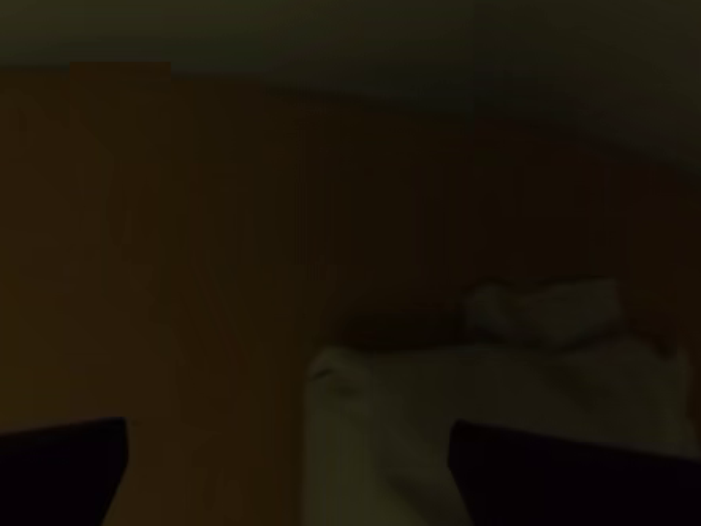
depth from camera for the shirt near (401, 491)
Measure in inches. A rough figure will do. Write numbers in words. ten inches
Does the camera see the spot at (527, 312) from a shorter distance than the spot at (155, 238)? no
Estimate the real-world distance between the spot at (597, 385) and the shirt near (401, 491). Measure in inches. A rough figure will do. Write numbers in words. seven inches
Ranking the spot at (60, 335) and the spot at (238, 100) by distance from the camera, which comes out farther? the spot at (238, 100)
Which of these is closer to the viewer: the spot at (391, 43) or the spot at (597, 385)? the spot at (597, 385)
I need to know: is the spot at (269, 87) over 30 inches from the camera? no
